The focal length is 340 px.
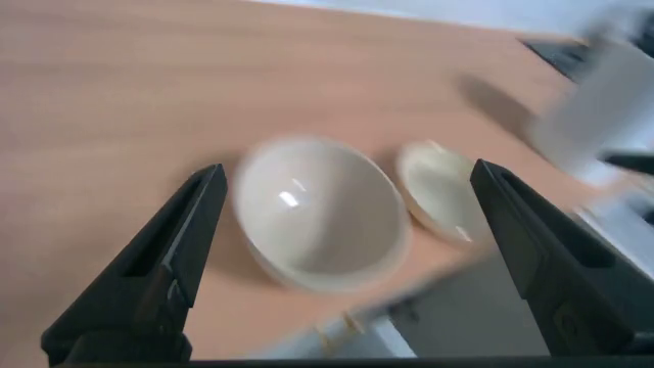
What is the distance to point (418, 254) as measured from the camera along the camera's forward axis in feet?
1.214

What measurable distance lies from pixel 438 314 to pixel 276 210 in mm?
749

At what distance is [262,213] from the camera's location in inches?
12.23

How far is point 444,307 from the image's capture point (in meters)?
0.882

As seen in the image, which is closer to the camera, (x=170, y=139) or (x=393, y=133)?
(x=170, y=139)

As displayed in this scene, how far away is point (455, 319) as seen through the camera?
866 mm

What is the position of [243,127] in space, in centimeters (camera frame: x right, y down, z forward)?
(-10.1, -7.3, 40.6)

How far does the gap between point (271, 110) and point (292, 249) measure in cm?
20.5

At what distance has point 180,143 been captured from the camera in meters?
0.364

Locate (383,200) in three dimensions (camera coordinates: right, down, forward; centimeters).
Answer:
(5.6, 1.3, 32.6)

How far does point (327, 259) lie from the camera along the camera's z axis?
0.313m

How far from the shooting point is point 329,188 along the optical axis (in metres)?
0.346

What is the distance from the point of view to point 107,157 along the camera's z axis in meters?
0.327

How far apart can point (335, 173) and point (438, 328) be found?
761 millimetres

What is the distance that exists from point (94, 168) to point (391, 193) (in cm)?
28.7

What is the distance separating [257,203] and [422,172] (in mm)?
239

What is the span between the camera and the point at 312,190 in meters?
0.346

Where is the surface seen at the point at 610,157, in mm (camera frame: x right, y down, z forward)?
(318, -33, 370)

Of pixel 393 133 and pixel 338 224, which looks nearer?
pixel 338 224

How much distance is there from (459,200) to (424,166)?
0.210 ft
